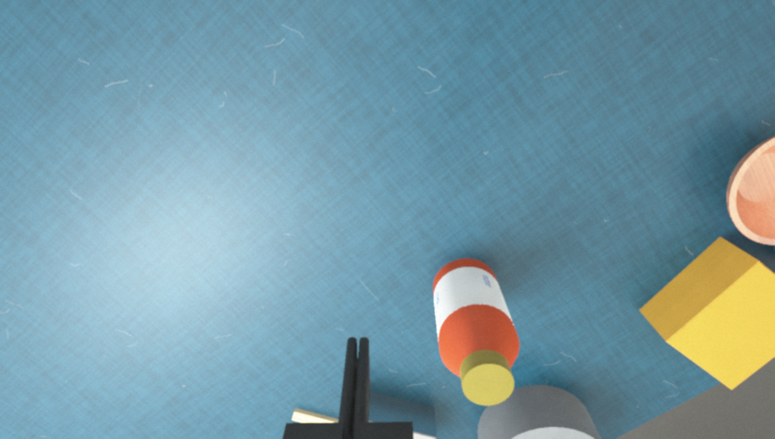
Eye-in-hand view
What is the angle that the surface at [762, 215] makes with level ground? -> 51°
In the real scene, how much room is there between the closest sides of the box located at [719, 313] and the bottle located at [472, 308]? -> 11.7 cm
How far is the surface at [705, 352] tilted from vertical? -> 90°
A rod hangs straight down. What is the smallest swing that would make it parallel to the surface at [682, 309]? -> 0°
